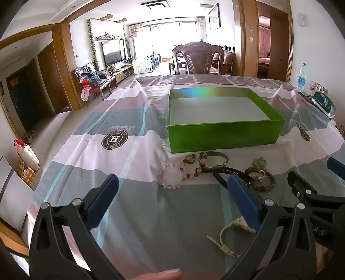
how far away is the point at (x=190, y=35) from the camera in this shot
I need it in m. 4.429 metres
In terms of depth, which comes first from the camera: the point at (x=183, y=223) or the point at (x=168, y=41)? the point at (x=183, y=223)
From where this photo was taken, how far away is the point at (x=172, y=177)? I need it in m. 0.243 metres
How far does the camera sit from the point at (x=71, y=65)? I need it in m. 2.063 metres
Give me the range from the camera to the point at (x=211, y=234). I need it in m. 0.153 metres
